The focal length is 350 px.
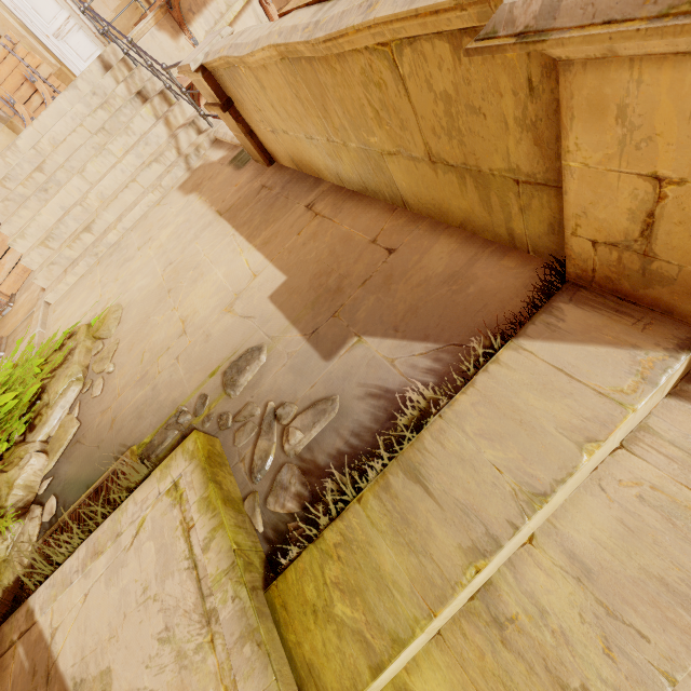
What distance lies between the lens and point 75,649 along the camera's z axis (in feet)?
5.57

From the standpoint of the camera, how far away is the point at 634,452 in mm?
1280

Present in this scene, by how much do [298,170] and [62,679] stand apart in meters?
4.07

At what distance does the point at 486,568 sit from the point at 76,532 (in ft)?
8.13

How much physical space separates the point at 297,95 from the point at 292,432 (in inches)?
87.8

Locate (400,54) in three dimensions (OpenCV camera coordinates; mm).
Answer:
(221, -1181, 1402)

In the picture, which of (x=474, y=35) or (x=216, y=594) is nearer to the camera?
(x=474, y=35)

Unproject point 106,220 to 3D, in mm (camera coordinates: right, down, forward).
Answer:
(-4175, -2177, 6031)

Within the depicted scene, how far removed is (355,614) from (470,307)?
1.42 meters

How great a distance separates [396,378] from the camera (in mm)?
1790

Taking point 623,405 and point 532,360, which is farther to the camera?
point 532,360

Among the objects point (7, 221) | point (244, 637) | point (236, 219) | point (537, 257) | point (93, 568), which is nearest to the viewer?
point (244, 637)

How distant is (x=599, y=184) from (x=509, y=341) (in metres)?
0.64

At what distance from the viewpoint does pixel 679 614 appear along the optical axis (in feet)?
3.42

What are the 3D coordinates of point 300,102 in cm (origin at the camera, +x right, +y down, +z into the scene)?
(-31, -169, 239)

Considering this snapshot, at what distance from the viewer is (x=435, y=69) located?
133 centimetres

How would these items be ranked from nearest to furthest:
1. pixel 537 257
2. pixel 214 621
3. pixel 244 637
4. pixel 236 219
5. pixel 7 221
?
pixel 244 637
pixel 214 621
pixel 537 257
pixel 236 219
pixel 7 221

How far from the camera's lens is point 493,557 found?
3.71ft

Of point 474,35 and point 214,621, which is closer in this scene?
point 474,35

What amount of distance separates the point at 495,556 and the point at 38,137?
10.3 meters

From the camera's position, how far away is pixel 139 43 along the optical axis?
7320mm

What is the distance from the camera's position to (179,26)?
24.8ft

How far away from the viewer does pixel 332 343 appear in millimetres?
2143
